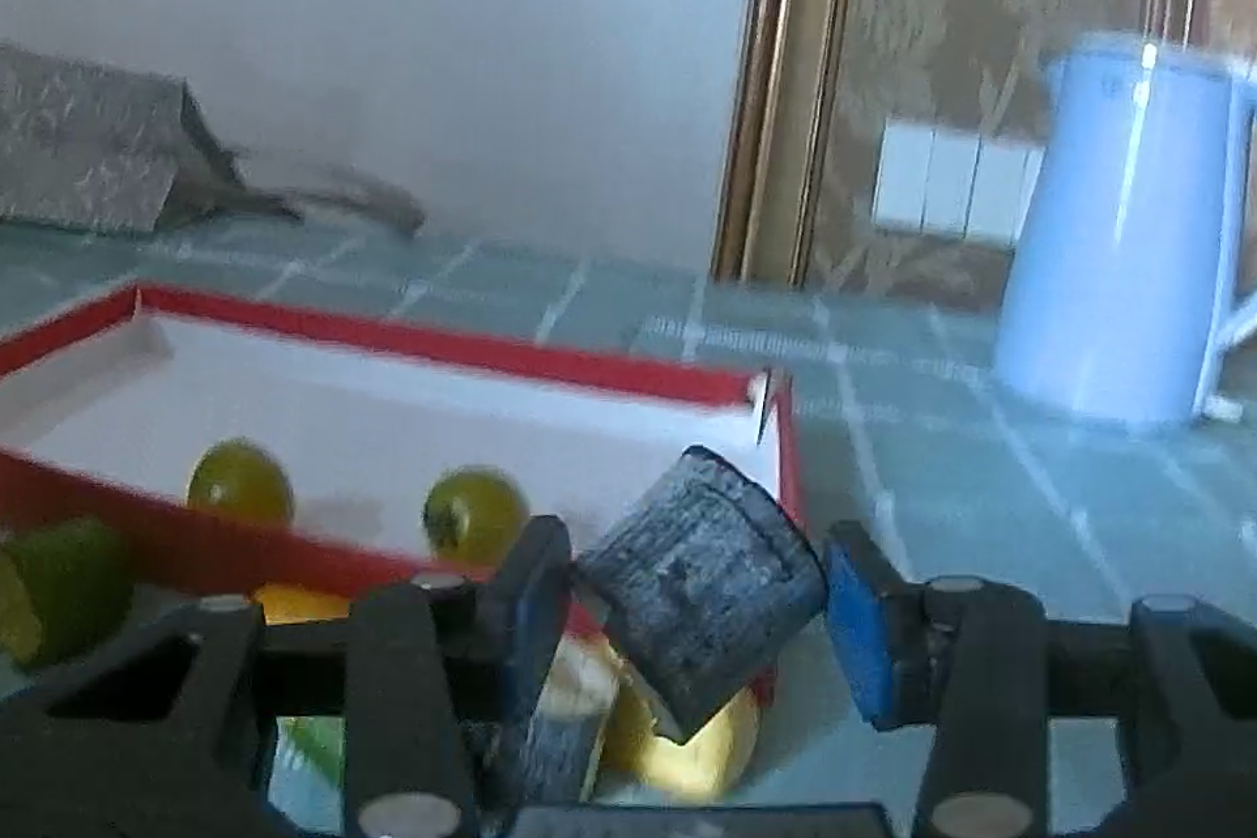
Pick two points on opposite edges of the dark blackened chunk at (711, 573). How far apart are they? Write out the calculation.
Actual size ≈ 2.9 cm
Edges: (620, 655), (782, 510)
Size in pixels = sqrt((782 - 620)^2 + (655 - 510)^2) = 217 px
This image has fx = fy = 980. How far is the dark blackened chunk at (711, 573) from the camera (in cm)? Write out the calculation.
Distance = focal length * actual size / size in pixels = 980 * 2.9 / 217 = 13.1 cm
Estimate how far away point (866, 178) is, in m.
0.836
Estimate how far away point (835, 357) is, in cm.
60.4
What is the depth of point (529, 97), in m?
0.908
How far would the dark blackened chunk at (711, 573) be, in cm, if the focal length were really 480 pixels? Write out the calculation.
Distance = focal length * actual size / size in pixels = 480 * 2.9 / 217 = 6.4 cm
